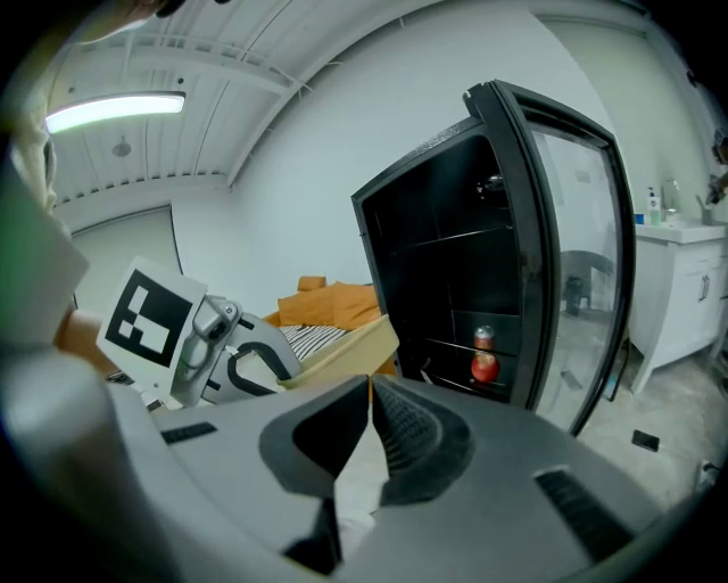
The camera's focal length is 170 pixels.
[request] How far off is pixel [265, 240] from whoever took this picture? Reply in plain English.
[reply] Depth: 6.1 feet.
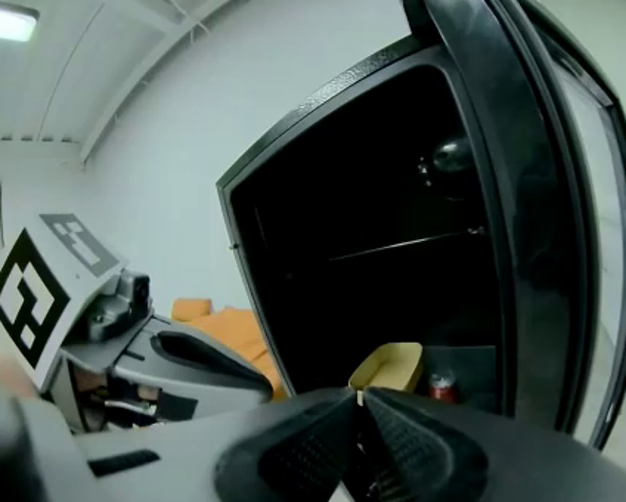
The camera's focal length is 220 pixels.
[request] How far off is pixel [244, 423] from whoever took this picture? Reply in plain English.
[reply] Depth: 0.2 feet.
